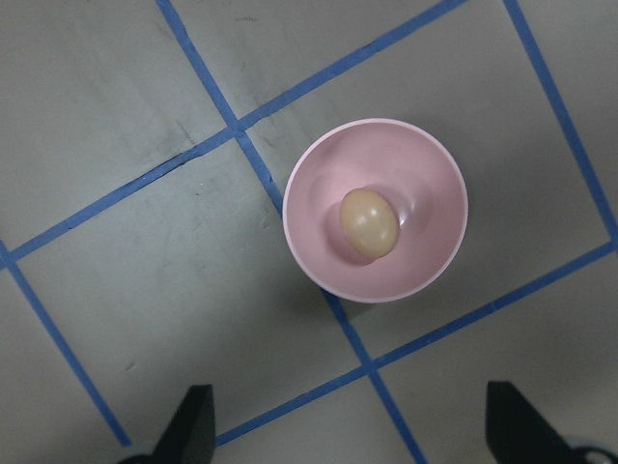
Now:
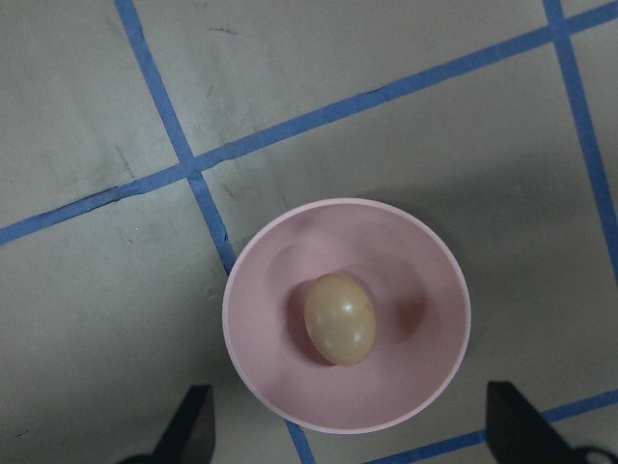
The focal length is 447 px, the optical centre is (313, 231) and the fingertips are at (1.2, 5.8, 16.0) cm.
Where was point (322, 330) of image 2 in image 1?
[356, 233]
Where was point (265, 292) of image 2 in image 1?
[309, 214]
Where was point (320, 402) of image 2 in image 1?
[363, 286]
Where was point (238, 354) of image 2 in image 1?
[300, 257]
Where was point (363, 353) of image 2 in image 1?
[390, 246]
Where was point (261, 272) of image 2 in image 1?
[304, 196]
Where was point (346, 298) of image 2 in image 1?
[371, 205]
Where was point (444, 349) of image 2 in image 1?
[450, 226]
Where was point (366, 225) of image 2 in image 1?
[379, 147]
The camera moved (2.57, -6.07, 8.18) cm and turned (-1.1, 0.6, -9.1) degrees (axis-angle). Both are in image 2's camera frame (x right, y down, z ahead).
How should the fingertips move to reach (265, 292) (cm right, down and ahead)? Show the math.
Same point in image 1: (309, 214)
Lens distortion: small
Without the rotation = (309, 214) rotated by (1.1, -0.6, 9.1) degrees = (308, 205)
Parallax in y = 205 - 292 = -87 px
Pixels from centre = 205 - 231 = -26 px
Depth = (focal length * move down - pixels from centre * move ahead) / parallax = (447 * (-6.07) - (-26) * 8.18) / (-87) = (-2713.29 - (-212.68)) / (-87) = -2500.61 / (-87) = 28.7 cm
Right of the camera = (x - centre x) * depth / focal length = (265 - 313) * 28.7 / 447 = -3.1 cm
Down from the camera = (y - centre y) * depth / focal length = (292 - 231) * 28.7 / 447 = 3.9 cm
Offset = (right, down, depth) - fingertips = (-3.1, 3.9, 28.7) - (1.2, 5.8, 16.0) = (-4.3, -1.9, 12.7) cm
Would closing now pinch that exact spot? no
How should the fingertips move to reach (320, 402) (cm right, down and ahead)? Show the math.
Same point in image 1: (363, 286)
Lens distortion: small
Without the rotation = (363, 286) rotated by (1.1, -0.6, 9.1) degrees = (350, 284)
Parallax in y = 284 - 402 = -118 px
Pixels from centre = 284 - 231 = 53 px
Depth = (focal length * move down - pixels from centre * move ahead) / parallax = (447 * (-6.07) - 53 * 8.18) / (-118) = (-2713.29 - 433.54) / (-118) = -3146.83 / (-118) = 26.7 cm
Right of the camera = (x - centre x) * depth / focal length = (320 - 313) * 26.7 / 447 = 0.4 cm
Down from the camera = (y - centre y) * depth / focal length = (402 - 231) * 26.7 / 447 = 10.2 cm
Offset = (right, down, depth) - fingertips = (0.4, 10.2, 26.7) - (1.2, 5.8, 16.0) = (-0.8, 4.4, 10.7) cm
Would closing now pinch that exact spot? no
